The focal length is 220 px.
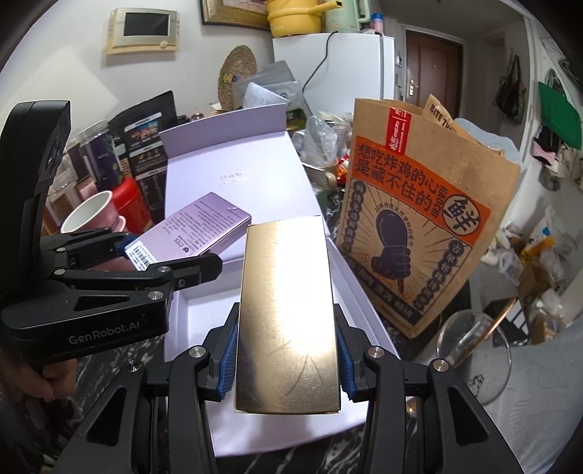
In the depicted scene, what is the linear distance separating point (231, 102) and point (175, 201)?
1.398 feet

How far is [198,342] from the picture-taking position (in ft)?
0.831

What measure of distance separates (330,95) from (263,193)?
72.9 cm

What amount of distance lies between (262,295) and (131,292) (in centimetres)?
6.0

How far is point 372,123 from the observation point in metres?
0.161

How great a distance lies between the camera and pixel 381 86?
64.4cm

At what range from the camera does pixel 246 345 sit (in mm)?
90

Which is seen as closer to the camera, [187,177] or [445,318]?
[445,318]

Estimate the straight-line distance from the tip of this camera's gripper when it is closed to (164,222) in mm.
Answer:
112

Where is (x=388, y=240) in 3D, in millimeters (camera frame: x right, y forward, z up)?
(104, 212, 9)

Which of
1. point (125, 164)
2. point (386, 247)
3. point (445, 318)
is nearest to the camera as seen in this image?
point (386, 247)

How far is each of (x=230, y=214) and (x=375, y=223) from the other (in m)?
0.146

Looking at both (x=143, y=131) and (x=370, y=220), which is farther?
(x=143, y=131)

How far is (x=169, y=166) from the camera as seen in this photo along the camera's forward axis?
33.2cm

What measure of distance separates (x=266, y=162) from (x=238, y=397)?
32.6 centimetres

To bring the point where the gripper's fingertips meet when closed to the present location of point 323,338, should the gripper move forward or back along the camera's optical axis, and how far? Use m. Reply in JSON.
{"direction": "back", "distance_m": 0.043}

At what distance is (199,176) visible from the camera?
1.057 ft

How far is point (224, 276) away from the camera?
29.0 cm

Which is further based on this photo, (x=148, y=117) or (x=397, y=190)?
(x=148, y=117)

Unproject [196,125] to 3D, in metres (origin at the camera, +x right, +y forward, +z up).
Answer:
(-0.150, 0.312, 0.205)

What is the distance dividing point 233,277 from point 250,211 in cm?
9.3

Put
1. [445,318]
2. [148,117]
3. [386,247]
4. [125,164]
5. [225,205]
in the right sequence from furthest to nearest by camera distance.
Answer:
[125,164], [148,117], [445,318], [386,247], [225,205]

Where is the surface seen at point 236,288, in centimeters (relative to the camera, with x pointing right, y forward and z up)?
(-7.2, 31.0, -5.6)

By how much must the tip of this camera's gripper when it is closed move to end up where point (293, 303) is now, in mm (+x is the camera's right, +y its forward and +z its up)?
(2, -32, 12)

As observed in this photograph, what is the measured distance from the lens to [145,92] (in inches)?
15.83

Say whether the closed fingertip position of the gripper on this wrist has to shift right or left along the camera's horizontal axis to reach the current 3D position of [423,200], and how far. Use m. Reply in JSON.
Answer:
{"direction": "right", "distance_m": 0.112}

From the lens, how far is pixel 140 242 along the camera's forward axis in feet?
0.449
